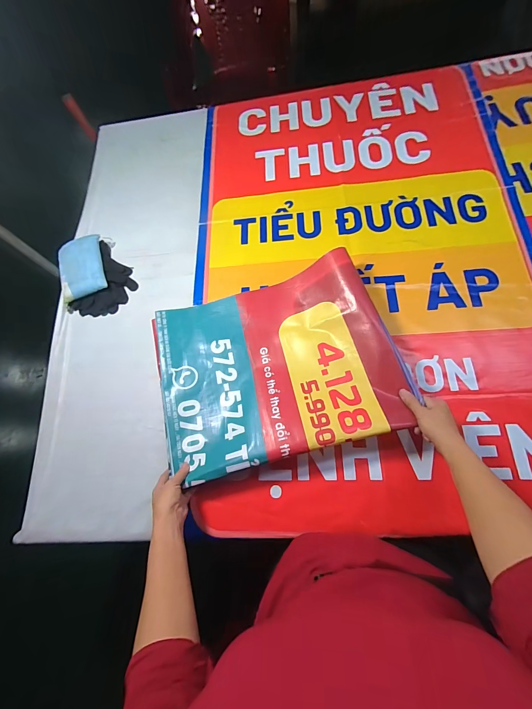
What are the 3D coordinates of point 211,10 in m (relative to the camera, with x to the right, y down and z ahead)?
(-0.247, -1.559, 1.328)

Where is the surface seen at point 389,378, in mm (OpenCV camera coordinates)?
(233, 46, 550)

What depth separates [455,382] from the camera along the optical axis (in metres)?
0.587

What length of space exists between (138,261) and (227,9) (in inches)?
54.63

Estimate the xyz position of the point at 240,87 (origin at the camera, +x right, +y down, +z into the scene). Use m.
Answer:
(-0.137, -1.412, 1.545)

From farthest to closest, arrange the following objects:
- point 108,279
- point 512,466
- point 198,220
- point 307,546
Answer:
point 198,220, point 108,279, point 512,466, point 307,546

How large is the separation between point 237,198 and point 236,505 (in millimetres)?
772

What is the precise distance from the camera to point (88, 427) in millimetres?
647

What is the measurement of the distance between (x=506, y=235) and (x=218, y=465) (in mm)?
813

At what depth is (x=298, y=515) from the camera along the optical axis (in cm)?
54.0

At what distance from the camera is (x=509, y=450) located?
54.0 centimetres

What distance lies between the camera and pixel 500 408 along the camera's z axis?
0.562 metres

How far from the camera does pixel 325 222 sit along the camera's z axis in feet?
2.457

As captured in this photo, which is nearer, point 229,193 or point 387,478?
point 387,478

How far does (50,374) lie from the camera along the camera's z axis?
0.699 metres

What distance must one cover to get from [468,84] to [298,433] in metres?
1.098

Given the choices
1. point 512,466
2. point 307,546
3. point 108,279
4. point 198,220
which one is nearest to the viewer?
point 307,546

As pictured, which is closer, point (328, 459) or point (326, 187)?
point (328, 459)

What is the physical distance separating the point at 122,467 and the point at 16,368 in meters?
1.524

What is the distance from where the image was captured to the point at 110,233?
81.8 cm

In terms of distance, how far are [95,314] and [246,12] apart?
5.067 ft

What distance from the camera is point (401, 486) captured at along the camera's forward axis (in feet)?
1.751
